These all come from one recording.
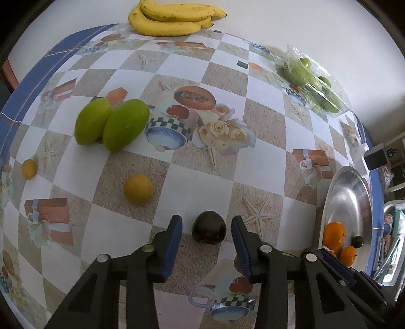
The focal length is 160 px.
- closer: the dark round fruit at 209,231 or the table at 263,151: The dark round fruit.
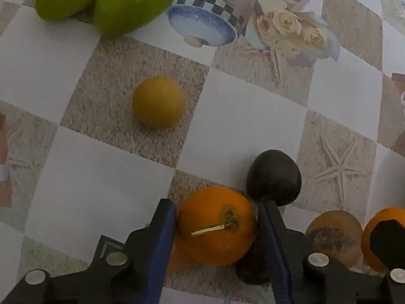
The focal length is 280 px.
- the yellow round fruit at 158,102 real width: 27 millimeters.
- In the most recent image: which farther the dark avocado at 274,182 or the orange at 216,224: The dark avocado.
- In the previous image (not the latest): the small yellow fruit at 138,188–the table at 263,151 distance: 143 millimeters.
